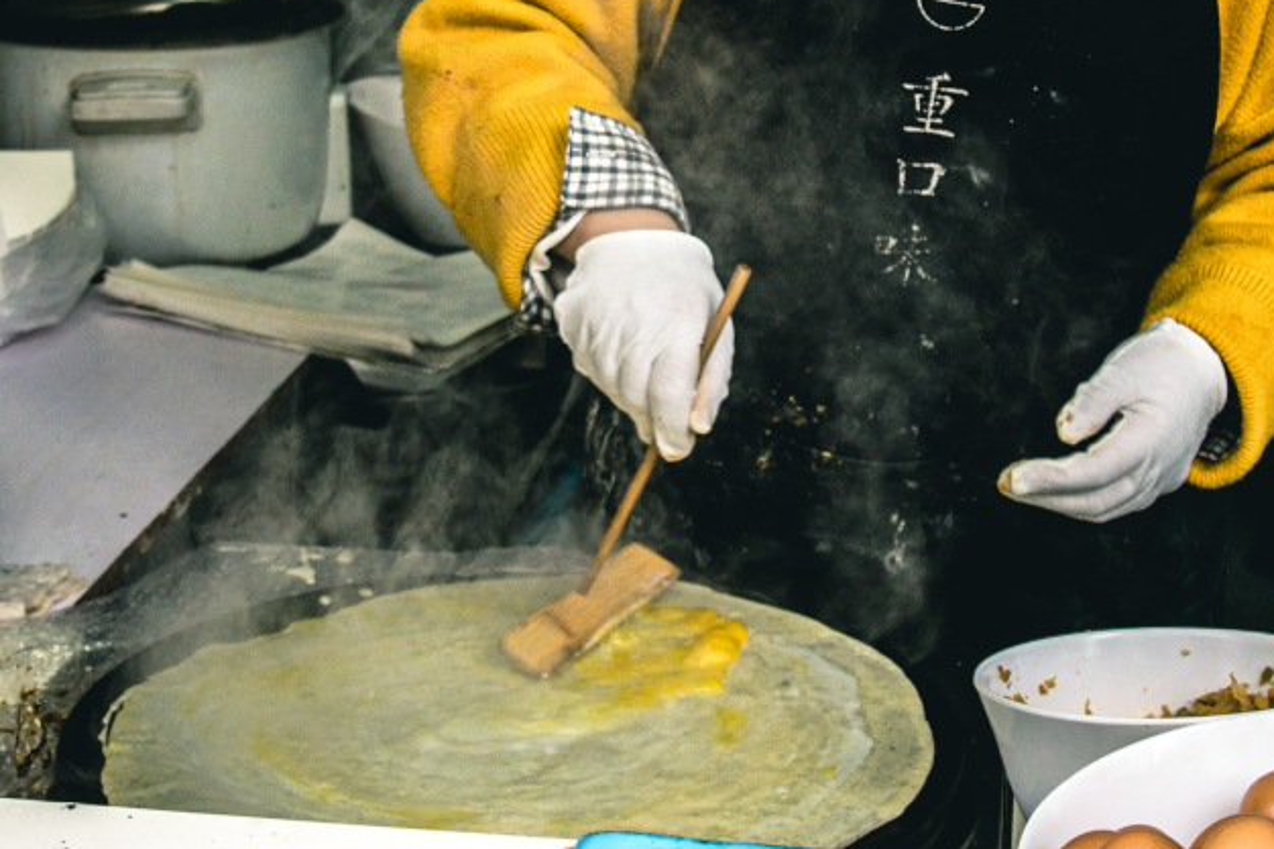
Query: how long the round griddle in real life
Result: 0.42 meters
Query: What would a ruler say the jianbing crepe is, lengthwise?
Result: 0.39 meters
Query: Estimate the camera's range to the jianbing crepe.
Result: 1.28 meters
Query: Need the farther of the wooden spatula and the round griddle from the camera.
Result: The wooden spatula
